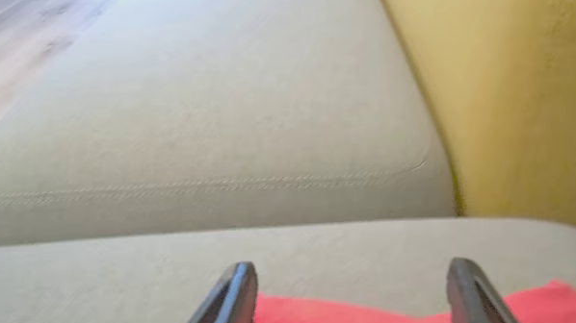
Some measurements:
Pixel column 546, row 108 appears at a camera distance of 15.9 in.
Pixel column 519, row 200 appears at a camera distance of 17.7 in.
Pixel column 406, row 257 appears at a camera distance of 13.2 in.
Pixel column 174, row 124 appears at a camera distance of 21.7 in.
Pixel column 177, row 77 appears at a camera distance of 25.2 in.
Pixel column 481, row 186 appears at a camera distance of 19.0 in.
